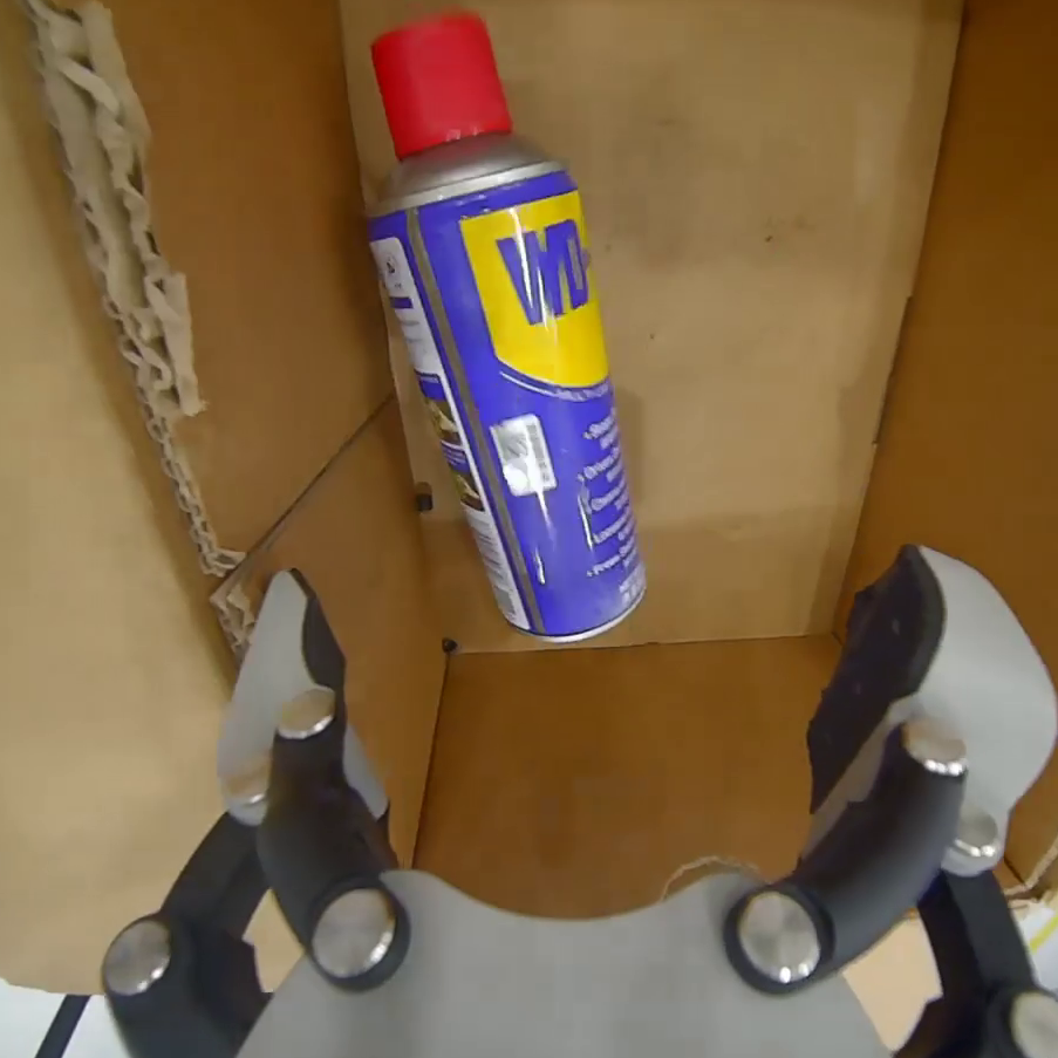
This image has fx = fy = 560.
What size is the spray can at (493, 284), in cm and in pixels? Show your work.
Real span ≈ 19.4 cm
Edges: (416, 25), (598, 633)
Span in pixels = √((598 − 416)² + (633 − 25)²) = 635 px
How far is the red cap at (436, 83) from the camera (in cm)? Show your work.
Real span ≈ 3.2 cm
Edges: (382, 97), (496, 68)
Span in pixels = √((496 − 382)² + (97 − 68)²) = 118 px
Depth = focal length × real span / span in pixels = 560 × 3.2 / 118 = 15.2 cm
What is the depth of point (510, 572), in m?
0.212
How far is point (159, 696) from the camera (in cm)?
11.3
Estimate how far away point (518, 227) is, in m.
0.151
